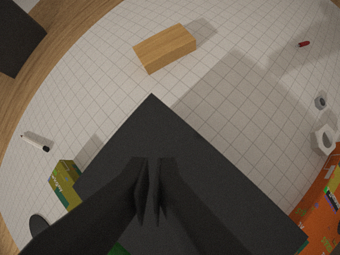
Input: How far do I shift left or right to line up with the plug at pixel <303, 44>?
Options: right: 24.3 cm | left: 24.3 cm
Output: right: 24.3 cm
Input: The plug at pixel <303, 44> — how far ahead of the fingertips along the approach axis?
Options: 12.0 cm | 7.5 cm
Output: 12.0 cm
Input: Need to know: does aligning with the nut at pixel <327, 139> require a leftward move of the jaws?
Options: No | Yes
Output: No
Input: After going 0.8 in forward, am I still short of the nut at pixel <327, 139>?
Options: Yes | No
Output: Yes
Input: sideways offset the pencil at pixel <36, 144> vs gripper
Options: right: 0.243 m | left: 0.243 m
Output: left: 0.243 m
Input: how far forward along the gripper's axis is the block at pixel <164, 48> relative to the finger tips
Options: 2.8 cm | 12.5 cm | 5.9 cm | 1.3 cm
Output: 12.5 cm
